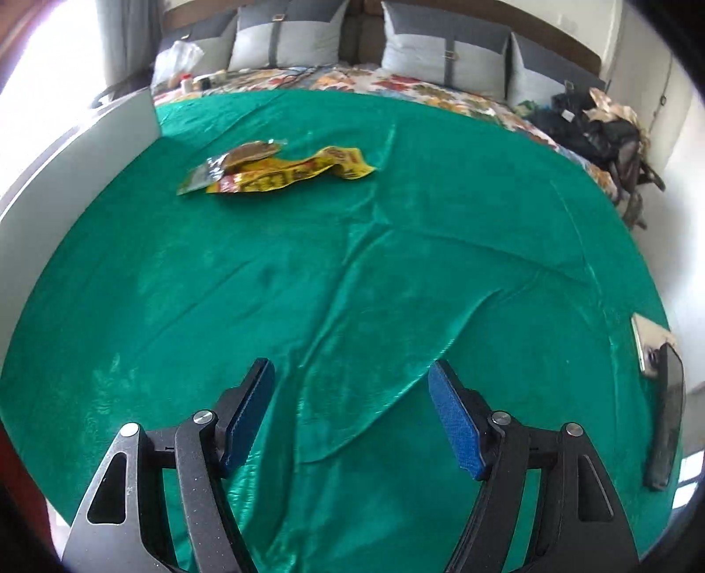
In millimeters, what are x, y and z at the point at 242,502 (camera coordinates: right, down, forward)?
(-54, 108, 100)

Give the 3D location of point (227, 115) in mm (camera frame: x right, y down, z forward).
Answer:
(-207, -299, 358)

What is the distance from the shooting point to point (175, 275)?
0.174 m

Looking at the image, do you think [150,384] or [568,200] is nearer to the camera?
[150,384]

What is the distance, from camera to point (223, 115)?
35.9 centimetres

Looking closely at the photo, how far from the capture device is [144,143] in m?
0.294

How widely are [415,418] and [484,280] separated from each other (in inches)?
4.47

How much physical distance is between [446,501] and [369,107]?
1.625 ft

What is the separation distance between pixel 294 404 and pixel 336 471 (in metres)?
0.042

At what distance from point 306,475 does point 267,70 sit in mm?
1348

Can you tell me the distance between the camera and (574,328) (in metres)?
0.164

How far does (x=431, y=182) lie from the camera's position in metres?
0.251

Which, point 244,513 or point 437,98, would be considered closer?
point 244,513

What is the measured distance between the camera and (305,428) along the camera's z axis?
12.6cm

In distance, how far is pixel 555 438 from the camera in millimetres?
60

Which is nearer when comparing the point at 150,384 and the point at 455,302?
the point at 150,384

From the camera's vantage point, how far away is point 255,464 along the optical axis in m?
0.113

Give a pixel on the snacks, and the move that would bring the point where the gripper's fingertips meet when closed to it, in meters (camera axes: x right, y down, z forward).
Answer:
(273, 170), offset (-0.069, -0.147, 0.096)
